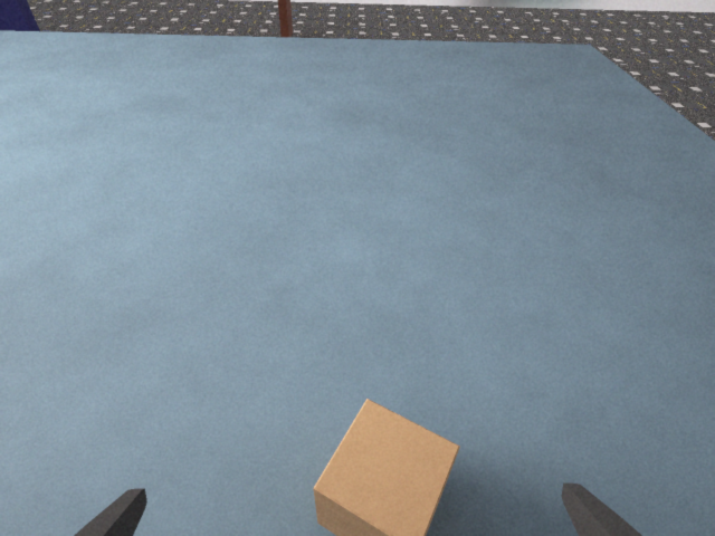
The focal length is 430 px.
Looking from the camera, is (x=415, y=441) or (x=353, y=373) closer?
(x=415, y=441)

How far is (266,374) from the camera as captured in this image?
15.9 cm

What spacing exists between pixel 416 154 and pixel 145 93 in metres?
0.227

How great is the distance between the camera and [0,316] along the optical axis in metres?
0.176

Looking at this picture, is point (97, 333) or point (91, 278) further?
point (91, 278)

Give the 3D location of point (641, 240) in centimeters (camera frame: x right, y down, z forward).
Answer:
(14.7, -1.4, 22.1)

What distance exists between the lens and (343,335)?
0.173 meters

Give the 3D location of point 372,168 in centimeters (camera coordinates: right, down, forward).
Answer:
(0.9, -6.2, 26.8)

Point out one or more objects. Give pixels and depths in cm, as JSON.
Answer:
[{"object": "block", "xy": [383, 477], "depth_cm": 10.6}]

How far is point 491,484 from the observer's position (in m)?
0.132

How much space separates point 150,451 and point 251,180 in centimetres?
16.1

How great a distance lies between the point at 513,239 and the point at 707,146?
196mm

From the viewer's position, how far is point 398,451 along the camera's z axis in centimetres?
11.1

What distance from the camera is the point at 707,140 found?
307 millimetres

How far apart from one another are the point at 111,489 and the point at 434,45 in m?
0.469

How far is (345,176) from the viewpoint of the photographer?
0.259 metres

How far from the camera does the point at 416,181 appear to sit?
0.845 ft
